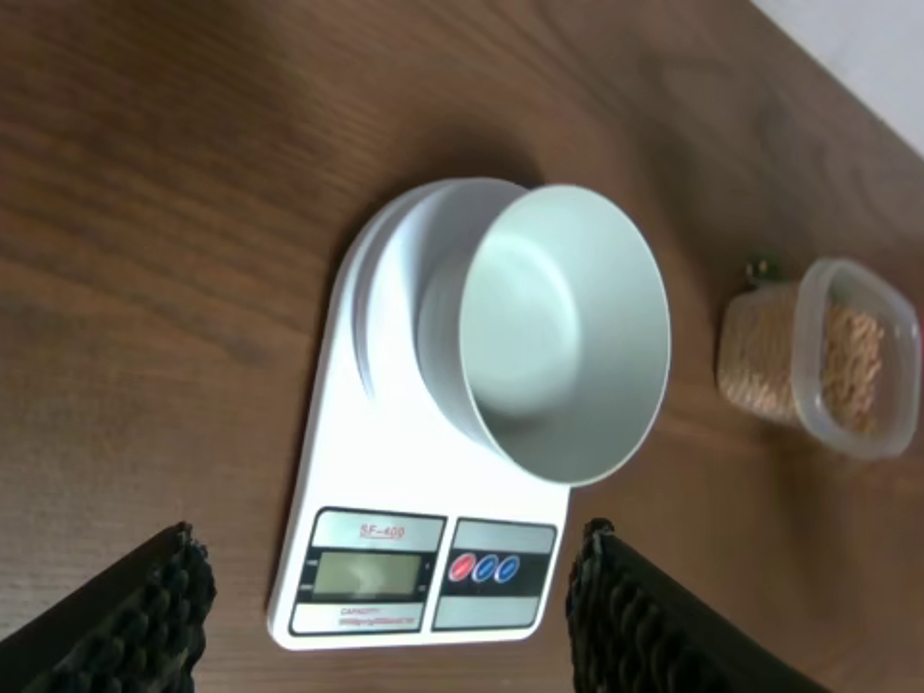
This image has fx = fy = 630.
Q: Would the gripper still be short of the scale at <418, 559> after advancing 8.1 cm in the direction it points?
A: yes
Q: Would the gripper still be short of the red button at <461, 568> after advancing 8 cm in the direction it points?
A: yes
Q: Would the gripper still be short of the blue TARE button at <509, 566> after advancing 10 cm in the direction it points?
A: yes
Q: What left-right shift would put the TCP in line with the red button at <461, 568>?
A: right by 3.1 cm
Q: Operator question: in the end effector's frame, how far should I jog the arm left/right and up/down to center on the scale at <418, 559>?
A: right by 1.0 cm, down by 13.9 cm
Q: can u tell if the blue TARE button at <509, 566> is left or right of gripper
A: right
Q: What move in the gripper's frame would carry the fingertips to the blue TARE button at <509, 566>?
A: right by 5.7 cm, down by 16.4 cm, forward by 16.2 cm
